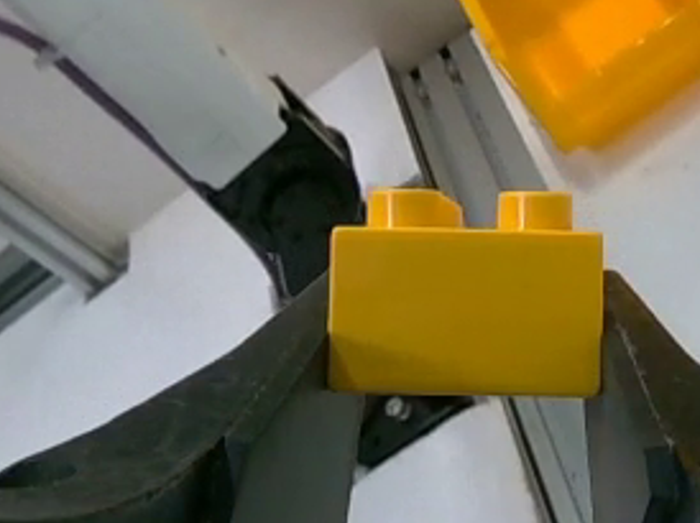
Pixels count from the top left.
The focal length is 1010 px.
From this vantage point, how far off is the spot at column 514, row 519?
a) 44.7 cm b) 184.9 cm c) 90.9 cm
a
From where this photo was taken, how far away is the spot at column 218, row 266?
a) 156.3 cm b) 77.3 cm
b
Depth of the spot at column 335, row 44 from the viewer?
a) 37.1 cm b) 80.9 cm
b
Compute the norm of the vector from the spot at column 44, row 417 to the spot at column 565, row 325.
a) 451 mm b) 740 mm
b
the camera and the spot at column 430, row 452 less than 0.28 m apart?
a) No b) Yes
a
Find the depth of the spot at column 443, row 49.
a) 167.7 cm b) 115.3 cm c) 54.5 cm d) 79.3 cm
d
